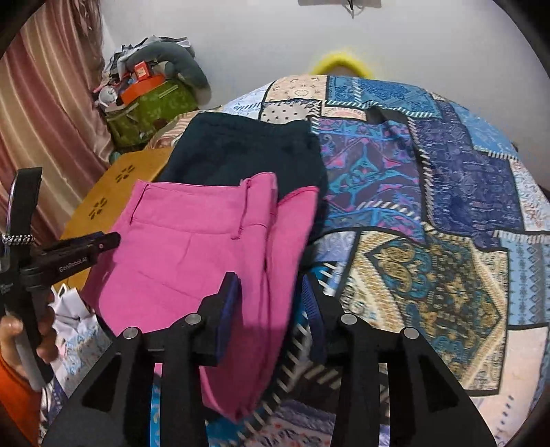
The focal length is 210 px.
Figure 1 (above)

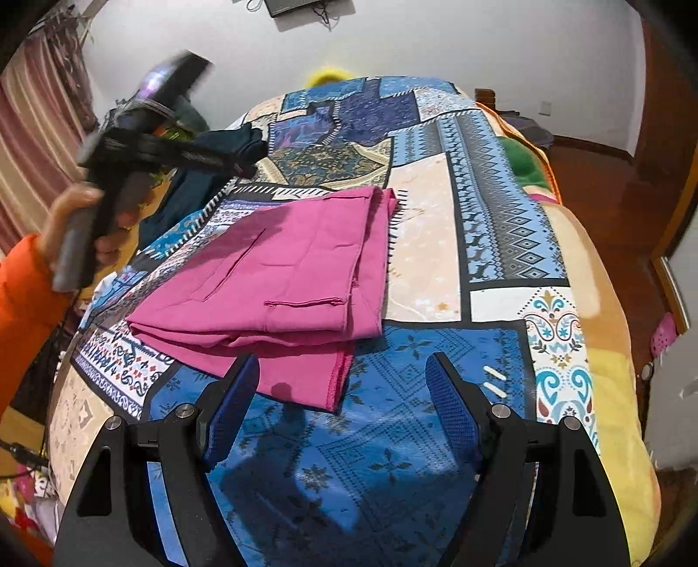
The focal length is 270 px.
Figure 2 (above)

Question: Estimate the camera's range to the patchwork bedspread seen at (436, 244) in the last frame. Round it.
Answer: Estimated at 22 cm.

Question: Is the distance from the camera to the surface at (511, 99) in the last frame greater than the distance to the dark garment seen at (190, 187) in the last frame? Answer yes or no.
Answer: Yes

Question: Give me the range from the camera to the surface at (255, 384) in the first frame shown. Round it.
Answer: Maybe 9 cm.

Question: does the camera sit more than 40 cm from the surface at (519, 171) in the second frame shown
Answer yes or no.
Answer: No

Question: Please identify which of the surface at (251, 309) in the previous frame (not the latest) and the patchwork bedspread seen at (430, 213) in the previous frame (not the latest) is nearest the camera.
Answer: The surface at (251, 309) in the previous frame (not the latest) is nearer the lens.

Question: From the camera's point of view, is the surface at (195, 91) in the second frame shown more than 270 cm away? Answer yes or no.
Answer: No

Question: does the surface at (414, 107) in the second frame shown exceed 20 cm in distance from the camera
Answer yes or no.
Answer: Yes

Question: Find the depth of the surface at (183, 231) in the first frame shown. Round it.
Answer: About 17 cm from the camera.

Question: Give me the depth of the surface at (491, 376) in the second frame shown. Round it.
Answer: 13 cm.

